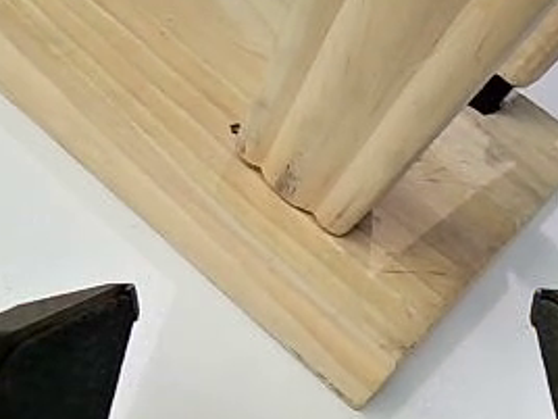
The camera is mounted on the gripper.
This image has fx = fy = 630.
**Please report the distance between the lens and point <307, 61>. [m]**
0.139

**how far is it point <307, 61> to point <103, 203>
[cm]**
7.0

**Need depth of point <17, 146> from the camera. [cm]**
18.1

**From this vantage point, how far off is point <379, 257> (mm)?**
161

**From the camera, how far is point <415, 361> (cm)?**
16.6

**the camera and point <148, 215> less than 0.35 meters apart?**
Yes

